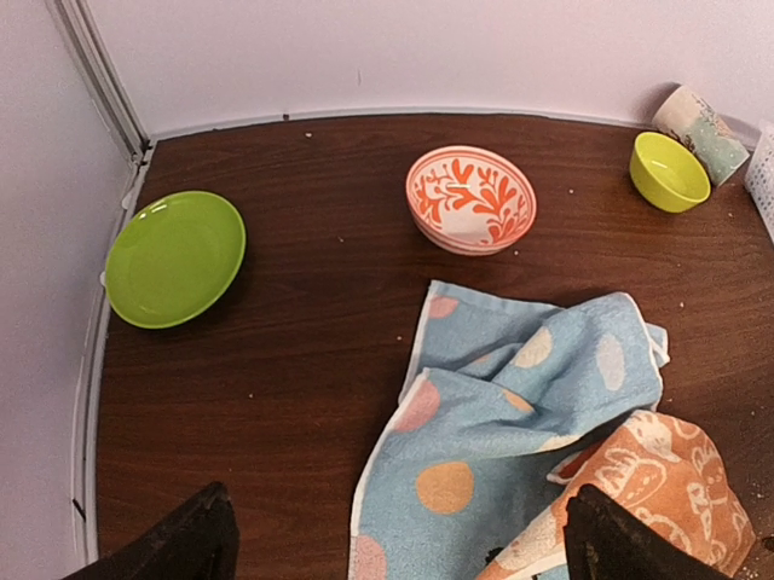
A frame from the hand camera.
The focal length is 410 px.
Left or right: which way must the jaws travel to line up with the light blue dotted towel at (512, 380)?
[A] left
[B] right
[B]
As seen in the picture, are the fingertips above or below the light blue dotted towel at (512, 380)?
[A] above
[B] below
[B]
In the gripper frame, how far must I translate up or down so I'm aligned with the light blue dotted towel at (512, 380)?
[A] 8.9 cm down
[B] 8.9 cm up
[A]
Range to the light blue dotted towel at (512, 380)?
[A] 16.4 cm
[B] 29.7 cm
[B]
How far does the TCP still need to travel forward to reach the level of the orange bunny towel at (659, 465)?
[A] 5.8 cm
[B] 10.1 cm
[B]
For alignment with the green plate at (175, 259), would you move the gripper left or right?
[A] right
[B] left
[B]
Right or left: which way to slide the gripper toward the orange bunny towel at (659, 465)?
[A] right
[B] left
[A]
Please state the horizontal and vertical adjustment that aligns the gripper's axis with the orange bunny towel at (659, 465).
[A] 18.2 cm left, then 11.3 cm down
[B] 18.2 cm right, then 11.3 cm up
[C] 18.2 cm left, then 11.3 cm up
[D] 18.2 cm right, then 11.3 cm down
[D]
